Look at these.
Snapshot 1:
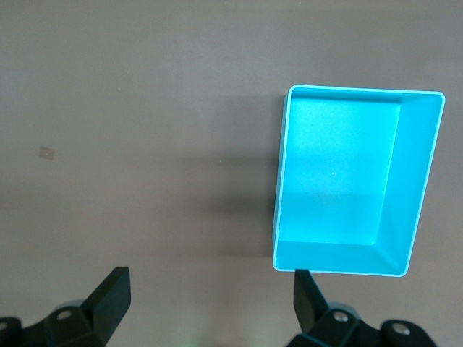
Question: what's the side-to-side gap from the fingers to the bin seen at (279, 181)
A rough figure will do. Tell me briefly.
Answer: Approximately 94 mm right.

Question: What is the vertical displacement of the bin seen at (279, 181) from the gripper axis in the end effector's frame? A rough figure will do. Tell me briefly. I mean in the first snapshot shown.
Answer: Should be 10 mm up.

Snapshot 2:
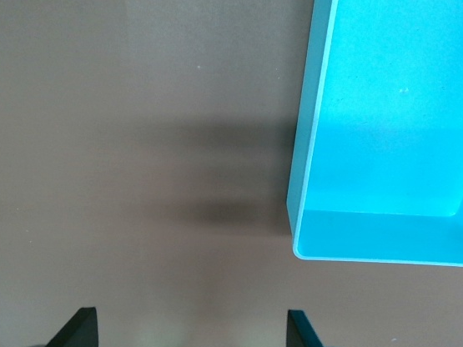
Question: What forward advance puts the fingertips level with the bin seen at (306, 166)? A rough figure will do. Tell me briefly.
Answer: About 138 mm, forward only.

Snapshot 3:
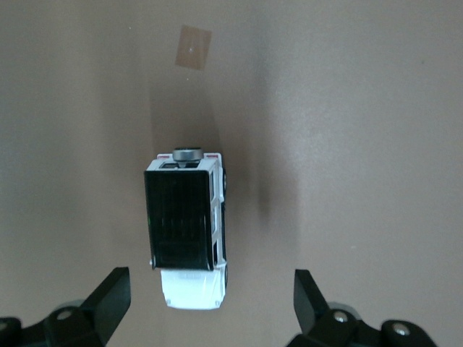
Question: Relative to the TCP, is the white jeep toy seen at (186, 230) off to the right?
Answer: nope

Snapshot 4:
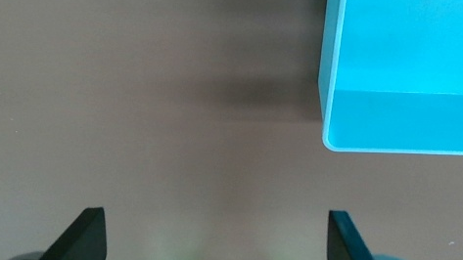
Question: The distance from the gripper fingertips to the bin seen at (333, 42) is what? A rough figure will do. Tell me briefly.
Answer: Close to 175 mm.

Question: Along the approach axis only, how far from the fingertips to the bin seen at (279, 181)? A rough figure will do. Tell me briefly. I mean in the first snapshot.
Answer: 326 mm.

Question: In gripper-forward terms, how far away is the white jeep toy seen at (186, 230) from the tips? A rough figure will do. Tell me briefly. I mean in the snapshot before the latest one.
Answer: 28 mm from the fingertips.

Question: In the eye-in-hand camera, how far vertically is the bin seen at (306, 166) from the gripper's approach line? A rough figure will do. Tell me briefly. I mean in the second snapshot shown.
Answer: 75 mm up in the tool frame.

